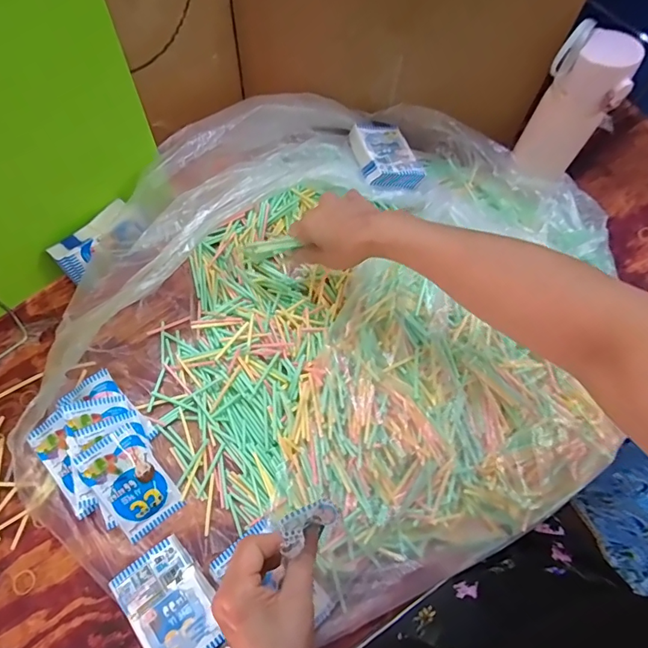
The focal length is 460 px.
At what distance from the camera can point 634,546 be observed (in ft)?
2.258

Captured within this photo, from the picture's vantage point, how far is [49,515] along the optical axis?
1.381 ft

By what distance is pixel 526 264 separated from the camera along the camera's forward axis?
35.1 centimetres

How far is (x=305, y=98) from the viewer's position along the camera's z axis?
602 millimetres

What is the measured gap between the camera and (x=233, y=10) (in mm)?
579

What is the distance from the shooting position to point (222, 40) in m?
0.600

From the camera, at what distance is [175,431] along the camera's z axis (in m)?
0.481

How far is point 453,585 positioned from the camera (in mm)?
409

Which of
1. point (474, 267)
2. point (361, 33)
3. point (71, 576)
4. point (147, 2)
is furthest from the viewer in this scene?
point (361, 33)

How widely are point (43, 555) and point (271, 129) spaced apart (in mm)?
548

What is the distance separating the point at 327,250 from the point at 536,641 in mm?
343

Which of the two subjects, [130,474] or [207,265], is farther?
[207,265]

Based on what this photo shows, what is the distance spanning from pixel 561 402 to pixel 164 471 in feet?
1.323

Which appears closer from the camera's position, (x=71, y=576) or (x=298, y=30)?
(x=71, y=576)

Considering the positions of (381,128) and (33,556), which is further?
(381,128)

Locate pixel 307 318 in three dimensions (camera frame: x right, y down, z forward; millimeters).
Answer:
(-21, -5, 525)

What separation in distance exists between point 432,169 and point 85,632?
661 millimetres

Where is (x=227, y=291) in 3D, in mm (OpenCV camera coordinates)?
(-117, -38, 547)

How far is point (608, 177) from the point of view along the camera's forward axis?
0.658 metres

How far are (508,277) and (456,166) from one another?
0.330 m

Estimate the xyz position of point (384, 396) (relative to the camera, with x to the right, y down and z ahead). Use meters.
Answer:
(0.059, 0.072, 0.460)

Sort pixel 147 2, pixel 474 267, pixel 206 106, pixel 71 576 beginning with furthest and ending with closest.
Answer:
1. pixel 206 106
2. pixel 147 2
3. pixel 71 576
4. pixel 474 267

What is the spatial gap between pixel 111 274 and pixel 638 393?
470 mm
